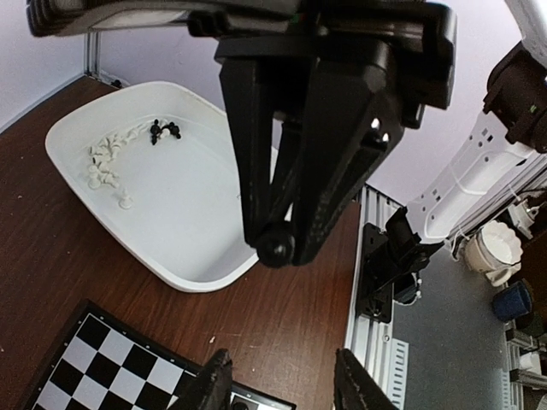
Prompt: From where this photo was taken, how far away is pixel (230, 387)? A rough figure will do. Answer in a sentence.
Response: The range from the camera to pixel (230, 387) is 9 cm.

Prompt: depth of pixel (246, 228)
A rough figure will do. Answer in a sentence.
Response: In this image, the depth of pixel (246, 228) is roughly 12 cm.

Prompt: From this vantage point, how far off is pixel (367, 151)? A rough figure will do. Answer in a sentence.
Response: The camera is separated from pixel (367, 151) by 12 cm.

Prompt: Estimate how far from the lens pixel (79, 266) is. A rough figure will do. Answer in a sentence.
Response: Pixel (79, 266) is at a depth of 30 cm.

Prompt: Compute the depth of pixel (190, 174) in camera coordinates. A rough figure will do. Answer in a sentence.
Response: Pixel (190, 174) is at a depth of 46 cm.

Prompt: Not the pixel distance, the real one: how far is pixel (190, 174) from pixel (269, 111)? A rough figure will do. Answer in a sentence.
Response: A string stretched from pixel (190, 174) to pixel (269, 111) would measure 38 cm.

